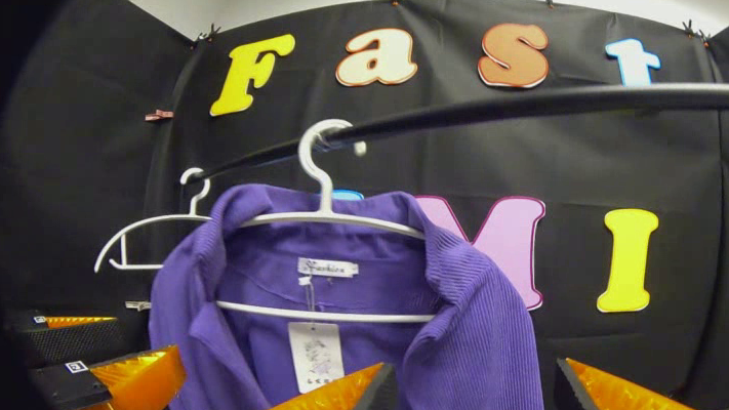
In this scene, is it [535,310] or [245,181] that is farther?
[245,181]

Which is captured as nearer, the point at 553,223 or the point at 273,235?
the point at 273,235

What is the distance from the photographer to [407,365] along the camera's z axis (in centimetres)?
24.9

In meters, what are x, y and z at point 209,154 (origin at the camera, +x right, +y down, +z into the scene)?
(-0.504, -0.177, 0.946)

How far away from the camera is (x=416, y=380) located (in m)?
0.255

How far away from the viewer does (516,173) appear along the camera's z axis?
0.729 meters

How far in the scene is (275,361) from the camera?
30.0 centimetres

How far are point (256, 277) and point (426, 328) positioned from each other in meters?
0.173

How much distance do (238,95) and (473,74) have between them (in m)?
0.723

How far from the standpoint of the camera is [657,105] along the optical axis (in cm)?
12.2

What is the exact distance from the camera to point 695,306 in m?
0.518

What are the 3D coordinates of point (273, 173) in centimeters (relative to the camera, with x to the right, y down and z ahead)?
(-26.4, -9.9, 90.7)

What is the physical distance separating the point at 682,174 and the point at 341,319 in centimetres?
94.8

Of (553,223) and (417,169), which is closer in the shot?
(553,223)

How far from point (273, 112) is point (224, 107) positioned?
0.649 feet

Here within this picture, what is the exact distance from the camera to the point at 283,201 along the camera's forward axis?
12.41 inches

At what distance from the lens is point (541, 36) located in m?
0.743

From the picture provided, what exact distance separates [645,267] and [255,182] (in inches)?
43.02

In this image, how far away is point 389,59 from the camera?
34.20 inches

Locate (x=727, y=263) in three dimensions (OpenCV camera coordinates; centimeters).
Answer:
(99.5, 18.9, 47.5)

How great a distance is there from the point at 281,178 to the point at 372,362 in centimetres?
69.6
